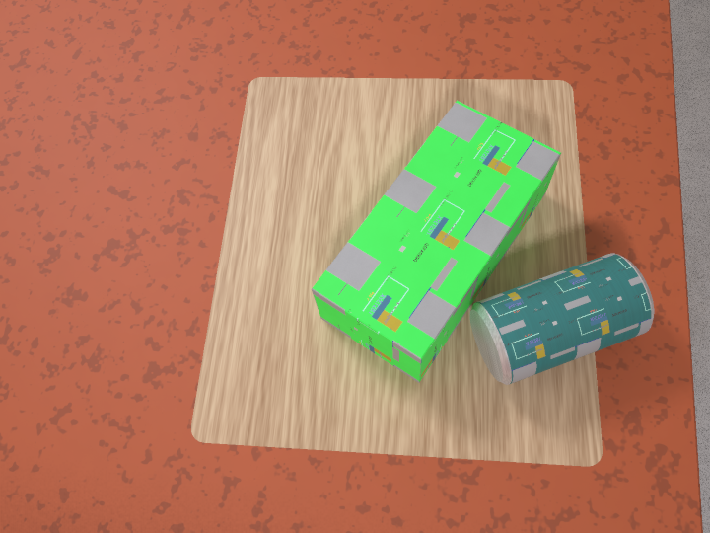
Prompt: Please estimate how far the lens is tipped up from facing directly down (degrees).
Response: 24

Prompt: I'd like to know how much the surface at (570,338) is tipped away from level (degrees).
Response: 43

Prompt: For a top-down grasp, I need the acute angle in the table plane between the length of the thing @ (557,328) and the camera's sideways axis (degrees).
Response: 20

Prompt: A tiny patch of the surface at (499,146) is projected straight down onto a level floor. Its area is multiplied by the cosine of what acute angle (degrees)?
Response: 0

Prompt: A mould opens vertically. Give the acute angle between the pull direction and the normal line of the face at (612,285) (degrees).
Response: 1

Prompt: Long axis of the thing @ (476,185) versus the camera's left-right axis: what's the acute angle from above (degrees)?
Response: 55

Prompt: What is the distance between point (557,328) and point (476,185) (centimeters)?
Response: 12.8

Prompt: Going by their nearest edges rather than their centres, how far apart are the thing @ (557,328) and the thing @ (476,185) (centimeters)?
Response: 0.5

